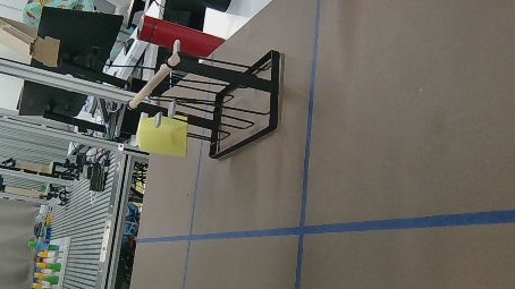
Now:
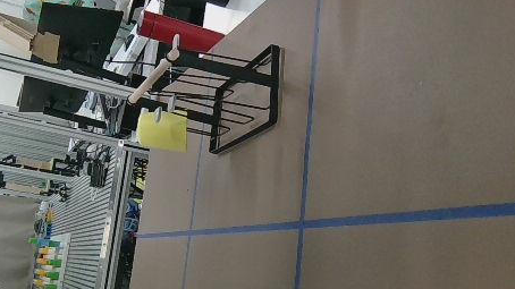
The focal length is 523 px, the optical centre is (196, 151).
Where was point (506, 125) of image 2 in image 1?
[505, 132]
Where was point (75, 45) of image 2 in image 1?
[75, 50]
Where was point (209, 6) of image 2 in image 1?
[209, 10]
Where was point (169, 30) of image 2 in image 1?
[169, 35]
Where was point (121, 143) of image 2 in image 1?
[121, 147]
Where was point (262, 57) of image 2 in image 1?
[262, 62]
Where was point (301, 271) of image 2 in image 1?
[300, 276]
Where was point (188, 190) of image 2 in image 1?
[188, 195]
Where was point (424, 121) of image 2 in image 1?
[424, 128]
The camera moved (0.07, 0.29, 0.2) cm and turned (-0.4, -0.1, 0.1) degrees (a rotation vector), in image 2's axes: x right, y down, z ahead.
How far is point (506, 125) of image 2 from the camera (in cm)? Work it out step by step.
Match in image 1: (505, 132)
Lens distortion: small
With the camera's turn undone = (505, 132) rotated by (0.4, 0.1, -0.1) degrees = (506, 128)
Shift in y = 128 - 125 = 3 px, too small to triangulate
Depth ≈ 42.2 cm
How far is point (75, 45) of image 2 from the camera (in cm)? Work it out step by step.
Match in image 1: (75, 50)
Lens distortion: small
With the camera's turn undone = (75, 50) rotated by (0.4, 0.1, -0.1) degrees = (76, 46)
Shift in x = 76 - 75 = 1 px, too small to triangulate
Depth ≈ 218.1 cm
